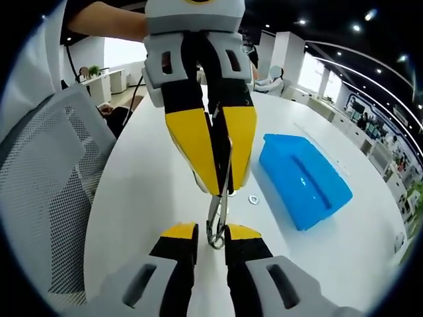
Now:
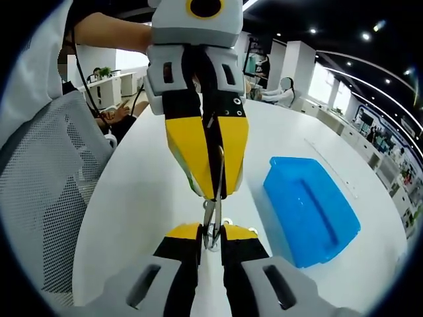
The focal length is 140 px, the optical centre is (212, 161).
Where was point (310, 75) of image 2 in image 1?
[299, 65]
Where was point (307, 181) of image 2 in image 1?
[299, 157]
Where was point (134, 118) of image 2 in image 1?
[131, 112]
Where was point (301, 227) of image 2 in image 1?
[297, 190]
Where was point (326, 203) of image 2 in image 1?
[318, 176]
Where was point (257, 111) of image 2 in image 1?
hidden
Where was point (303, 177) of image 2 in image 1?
[295, 153]
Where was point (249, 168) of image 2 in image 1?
hidden
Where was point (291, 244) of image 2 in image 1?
[290, 209]
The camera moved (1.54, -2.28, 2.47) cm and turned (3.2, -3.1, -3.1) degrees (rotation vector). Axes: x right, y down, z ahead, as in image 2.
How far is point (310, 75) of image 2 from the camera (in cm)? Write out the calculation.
Same point in image 1: (299, 65)
Lens distortion: too large to triangulate
Depth by eye ≈ 290.7 cm
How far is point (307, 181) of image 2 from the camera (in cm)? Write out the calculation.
Same point in image 1: (299, 157)
Lens distortion: too large to triangulate
Depth by eye ≈ 23.3 cm
